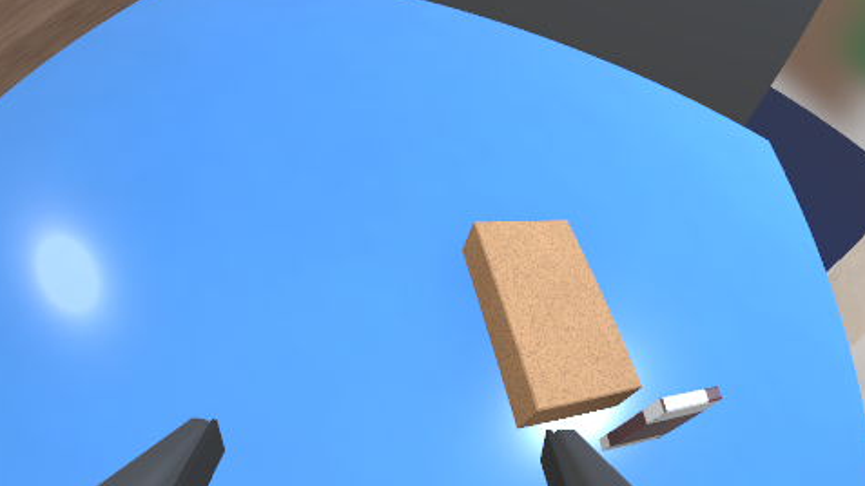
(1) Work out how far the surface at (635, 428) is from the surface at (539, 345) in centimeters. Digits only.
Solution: 5.6
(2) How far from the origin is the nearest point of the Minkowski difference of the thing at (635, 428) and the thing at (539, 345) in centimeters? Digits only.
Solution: 1.4
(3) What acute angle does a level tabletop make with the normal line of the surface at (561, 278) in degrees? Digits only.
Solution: 90
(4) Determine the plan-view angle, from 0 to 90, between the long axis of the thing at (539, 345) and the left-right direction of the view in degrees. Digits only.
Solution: 77
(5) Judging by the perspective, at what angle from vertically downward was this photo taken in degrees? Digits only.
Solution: 42
